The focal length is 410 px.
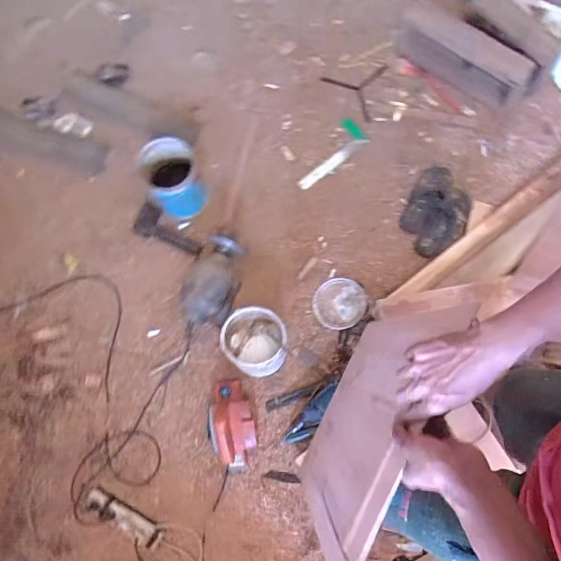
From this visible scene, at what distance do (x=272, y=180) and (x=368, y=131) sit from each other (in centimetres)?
44.3

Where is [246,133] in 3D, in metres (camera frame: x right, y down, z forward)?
(-0.119, -0.570, 1.779)

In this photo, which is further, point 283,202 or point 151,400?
point 283,202

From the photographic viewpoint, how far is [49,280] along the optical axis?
5.398 feet

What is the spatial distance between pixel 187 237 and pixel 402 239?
80.5cm

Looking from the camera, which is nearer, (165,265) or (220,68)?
(165,265)

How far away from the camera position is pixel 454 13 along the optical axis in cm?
183.3

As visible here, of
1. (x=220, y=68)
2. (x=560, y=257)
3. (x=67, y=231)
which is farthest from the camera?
(x=220, y=68)

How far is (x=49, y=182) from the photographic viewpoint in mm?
1800

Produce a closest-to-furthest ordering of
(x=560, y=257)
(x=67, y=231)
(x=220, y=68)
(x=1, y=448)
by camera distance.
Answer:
(x=560, y=257), (x=1, y=448), (x=67, y=231), (x=220, y=68)

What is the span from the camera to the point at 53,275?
5.398ft

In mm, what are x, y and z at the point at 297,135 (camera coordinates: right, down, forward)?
(83, -562, 1746)

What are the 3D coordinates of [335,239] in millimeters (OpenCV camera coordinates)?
(215, -145, 1578)

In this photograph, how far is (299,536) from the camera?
4.002ft

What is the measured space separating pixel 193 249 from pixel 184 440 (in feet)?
2.300

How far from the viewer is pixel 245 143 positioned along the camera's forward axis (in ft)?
5.780

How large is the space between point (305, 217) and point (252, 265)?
0.272m

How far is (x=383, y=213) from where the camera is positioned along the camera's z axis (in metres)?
1.616

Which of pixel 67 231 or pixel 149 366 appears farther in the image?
pixel 67 231

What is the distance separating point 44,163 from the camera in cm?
180.4

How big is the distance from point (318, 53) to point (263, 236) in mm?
908

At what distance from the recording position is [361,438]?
0.601 metres

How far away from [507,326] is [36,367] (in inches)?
62.19
